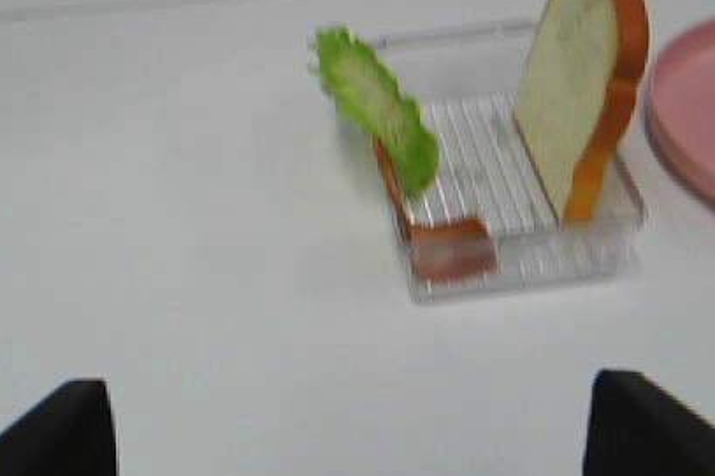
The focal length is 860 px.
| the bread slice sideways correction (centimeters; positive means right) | 13.5 |
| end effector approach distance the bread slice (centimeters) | 37.4 |
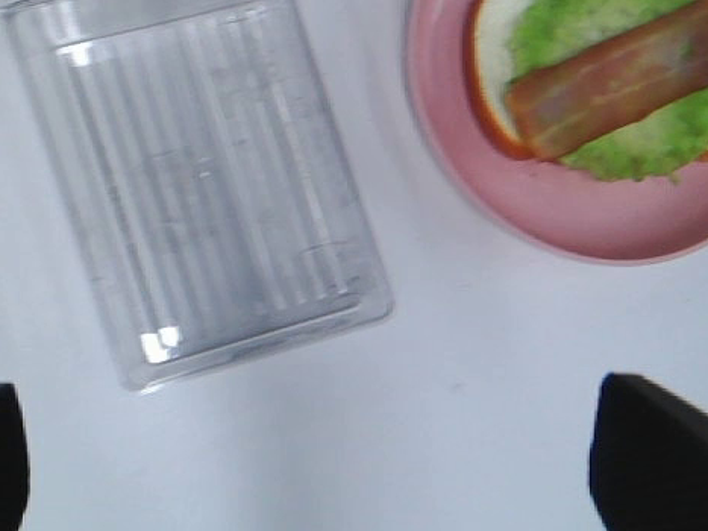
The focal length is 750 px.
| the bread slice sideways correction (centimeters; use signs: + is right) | 10.2 |
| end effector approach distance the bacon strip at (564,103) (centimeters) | 27.6 |
